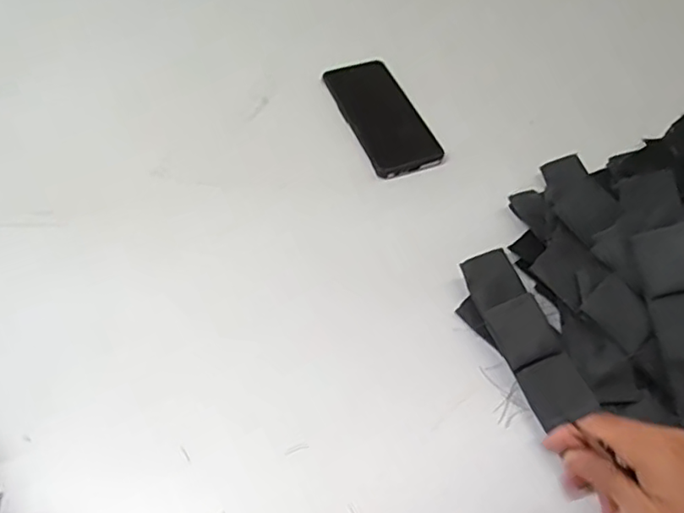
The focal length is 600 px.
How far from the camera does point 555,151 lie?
71.3 cm

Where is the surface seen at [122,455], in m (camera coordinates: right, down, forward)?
(-0.163, 0.147, 0.445)

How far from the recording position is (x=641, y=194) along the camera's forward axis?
50.8cm

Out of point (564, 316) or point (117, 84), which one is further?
point (117, 84)

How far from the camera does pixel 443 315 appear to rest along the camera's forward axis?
52.5 centimetres

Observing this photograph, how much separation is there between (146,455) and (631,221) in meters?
0.43

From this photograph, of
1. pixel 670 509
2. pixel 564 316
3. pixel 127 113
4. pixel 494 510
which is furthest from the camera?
pixel 127 113

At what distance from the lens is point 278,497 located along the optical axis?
16.95 inches

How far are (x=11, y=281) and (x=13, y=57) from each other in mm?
321

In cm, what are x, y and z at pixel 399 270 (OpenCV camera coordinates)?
(5.2, 1.3, 54.7)

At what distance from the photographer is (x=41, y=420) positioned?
45.8 centimetres

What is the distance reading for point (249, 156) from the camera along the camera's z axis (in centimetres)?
62.6

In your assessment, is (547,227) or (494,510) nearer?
(494,510)

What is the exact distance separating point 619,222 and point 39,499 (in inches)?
19.70

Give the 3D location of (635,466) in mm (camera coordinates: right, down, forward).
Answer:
(157, 113, 322)

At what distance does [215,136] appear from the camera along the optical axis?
0.64 meters

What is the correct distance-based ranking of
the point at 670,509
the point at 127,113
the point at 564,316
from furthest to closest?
1. the point at 127,113
2. the point at 564,316
3. the point at 670,509

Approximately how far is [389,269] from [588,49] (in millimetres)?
361

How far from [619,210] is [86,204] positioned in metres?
0.49

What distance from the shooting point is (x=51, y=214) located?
56.9 centimetres

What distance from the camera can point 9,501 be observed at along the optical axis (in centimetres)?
42.0

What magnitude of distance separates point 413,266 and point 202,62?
376 millimetres

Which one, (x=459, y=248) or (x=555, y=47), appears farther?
(x=555, y=47)
